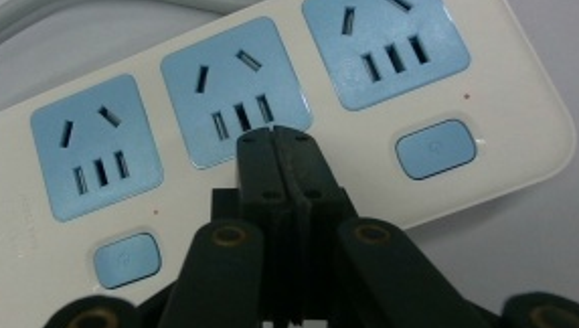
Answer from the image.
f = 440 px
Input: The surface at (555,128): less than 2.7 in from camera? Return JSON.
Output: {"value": false}
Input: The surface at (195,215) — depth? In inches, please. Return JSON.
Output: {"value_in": 4.5}
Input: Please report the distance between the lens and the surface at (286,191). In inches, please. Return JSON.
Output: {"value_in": 3.2}
